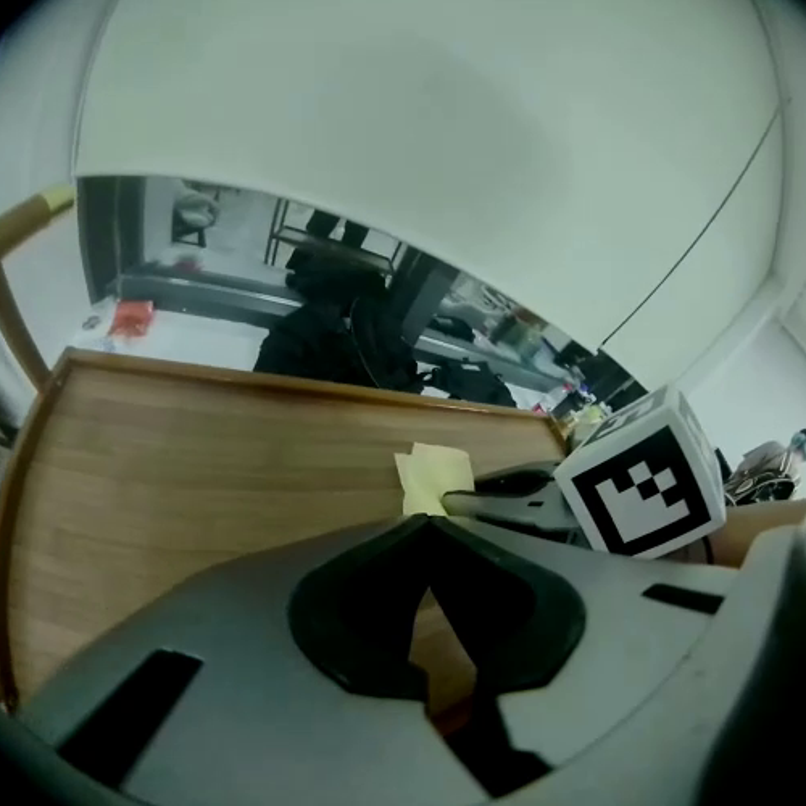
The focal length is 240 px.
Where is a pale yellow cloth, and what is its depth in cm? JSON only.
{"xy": [434, 469], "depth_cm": 21.9}
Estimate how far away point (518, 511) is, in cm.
14.6
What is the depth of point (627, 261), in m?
0.594
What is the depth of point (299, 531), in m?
0.147
